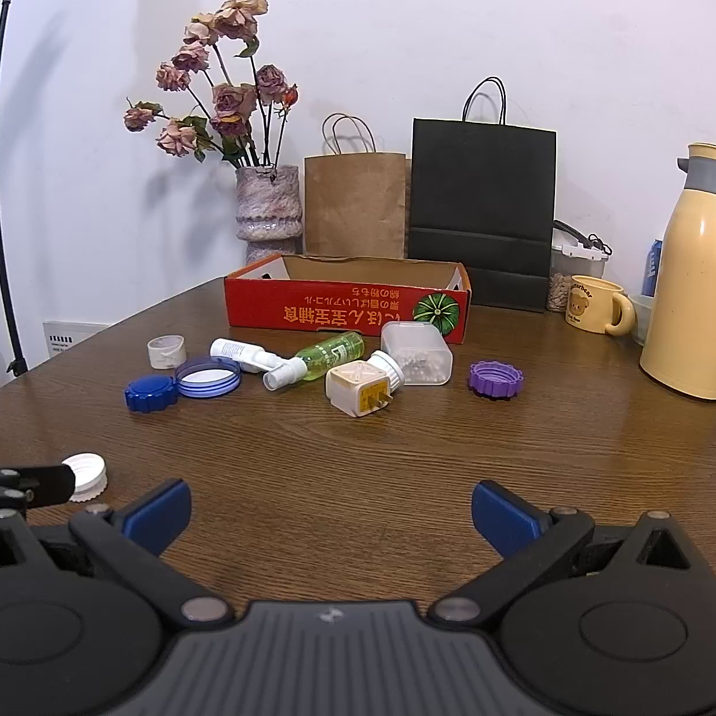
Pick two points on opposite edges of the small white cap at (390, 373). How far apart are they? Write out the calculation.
True span ≈ 4.0 cm
Endpoints: (374, 351), (399, 386)
Span in pixels = √((399 − 374)² + (386 − 351)²) = 43 px
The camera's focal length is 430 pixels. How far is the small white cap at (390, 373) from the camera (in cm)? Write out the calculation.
Distance = focal length × true span ÷ span in pixels = 430 × 4.0 ÷ 43 = 40.0 cm
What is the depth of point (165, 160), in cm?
89.3
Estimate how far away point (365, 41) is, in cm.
67.1
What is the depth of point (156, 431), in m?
0.35
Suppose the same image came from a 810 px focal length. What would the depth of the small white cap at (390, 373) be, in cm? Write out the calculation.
Distance = focal length × true span ÷ span in pixels = 810 × 4.0 ÷ 43 = 75.3 cm
